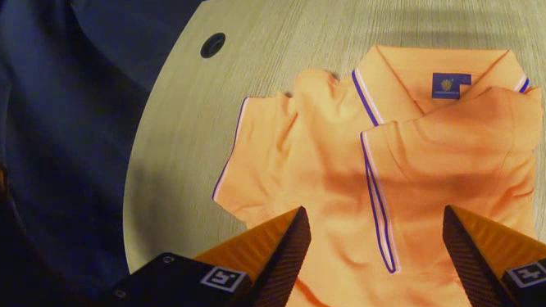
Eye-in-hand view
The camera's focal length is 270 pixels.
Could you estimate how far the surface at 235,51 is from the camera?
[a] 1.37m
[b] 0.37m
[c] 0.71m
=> [b]
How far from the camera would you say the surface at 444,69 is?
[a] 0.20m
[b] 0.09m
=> [a]
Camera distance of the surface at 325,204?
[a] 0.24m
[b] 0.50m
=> [a]
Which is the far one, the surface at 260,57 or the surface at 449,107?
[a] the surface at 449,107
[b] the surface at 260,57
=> [b]
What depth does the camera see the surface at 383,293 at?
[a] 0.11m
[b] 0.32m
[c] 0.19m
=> [c]
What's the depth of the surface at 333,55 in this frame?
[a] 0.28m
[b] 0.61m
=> [a]
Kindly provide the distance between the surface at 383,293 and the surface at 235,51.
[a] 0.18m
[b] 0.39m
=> [b]
